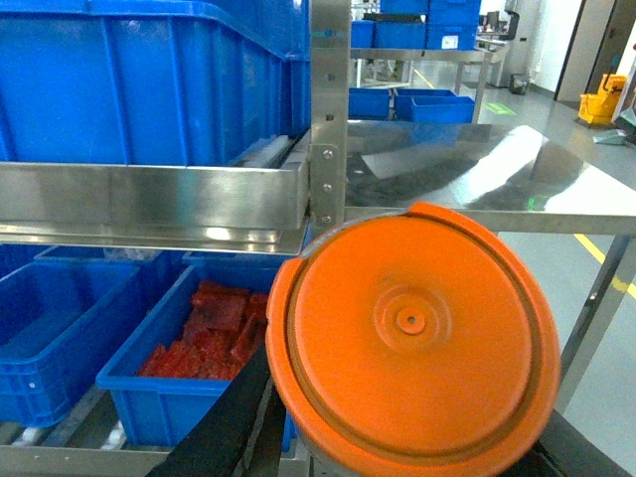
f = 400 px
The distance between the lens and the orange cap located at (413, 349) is 65 millimetres.
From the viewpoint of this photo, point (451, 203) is 698 millimetres away.
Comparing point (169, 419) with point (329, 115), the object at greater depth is point (169, 419).
